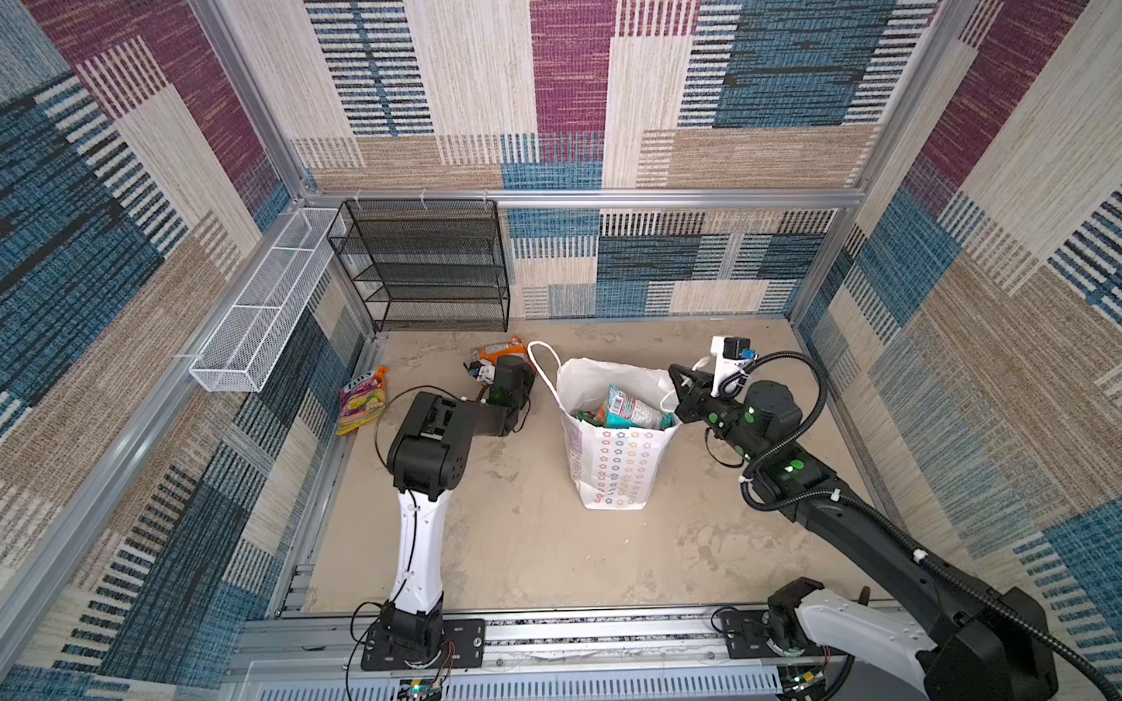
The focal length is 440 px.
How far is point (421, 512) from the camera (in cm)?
60.5
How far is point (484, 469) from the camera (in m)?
0.96
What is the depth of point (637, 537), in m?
0.86
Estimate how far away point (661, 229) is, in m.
1.08
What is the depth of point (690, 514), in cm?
89.4
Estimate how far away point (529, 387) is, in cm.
100.9
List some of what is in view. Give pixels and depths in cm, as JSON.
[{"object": "black wire shelf rack", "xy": [416, 265], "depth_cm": 113.2}]
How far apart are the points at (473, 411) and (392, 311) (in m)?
0.65
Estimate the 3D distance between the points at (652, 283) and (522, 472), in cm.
60.9
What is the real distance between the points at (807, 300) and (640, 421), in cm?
73.0
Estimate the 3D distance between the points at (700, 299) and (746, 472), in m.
0.76
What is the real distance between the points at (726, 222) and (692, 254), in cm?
11.2
